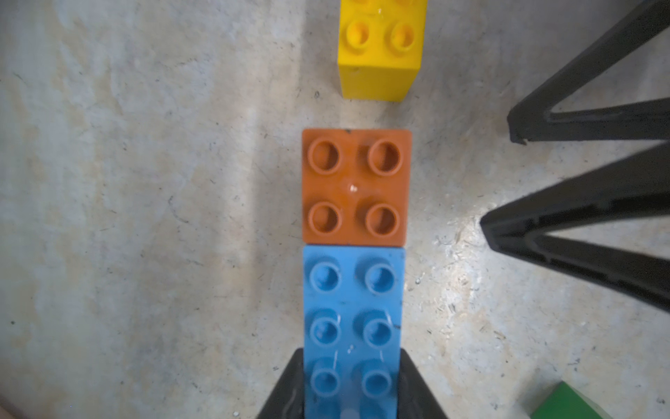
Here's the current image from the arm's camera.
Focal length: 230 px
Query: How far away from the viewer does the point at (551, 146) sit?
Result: 4.8 in
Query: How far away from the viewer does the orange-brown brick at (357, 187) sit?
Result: 2.5 in
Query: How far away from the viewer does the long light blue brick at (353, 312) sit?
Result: 2.7 in
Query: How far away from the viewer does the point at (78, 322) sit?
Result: 5.8 in
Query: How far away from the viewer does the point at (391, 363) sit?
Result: 2.8 in
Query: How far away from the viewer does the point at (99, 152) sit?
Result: 5.1 in
